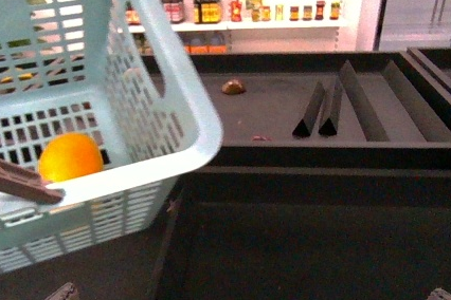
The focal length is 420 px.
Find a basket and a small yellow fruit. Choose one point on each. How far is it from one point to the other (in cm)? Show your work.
Basket: pixel (8, 50), depth ≈ 42.9 cm
Small yellow fruit: pixel (72, 155), depth ≈ 40.0 cm
Offset in the image plane ≈ 13.6 cm
Depth offset = 42.9 - 40.0 = 2.9 cm
Straight-line distance = sqrt(offset in the image plane^2 + depth offset^2) = sqrt(13.6^2 + 2.9^2) = 13.9 cm
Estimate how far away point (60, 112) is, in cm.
49.1
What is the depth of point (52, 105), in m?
0.488
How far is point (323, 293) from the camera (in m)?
0.634
